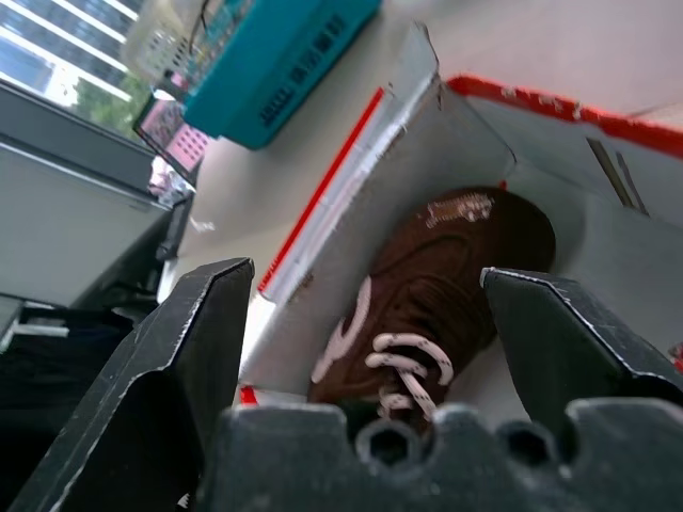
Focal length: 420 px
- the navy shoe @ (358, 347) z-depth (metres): Navy shoe not visible.
- depth to pixel (485, 346) (metres): 0.164
- shoe (x, y): (427, 309)
- range to pixel (331, 43) (metres): 0.366
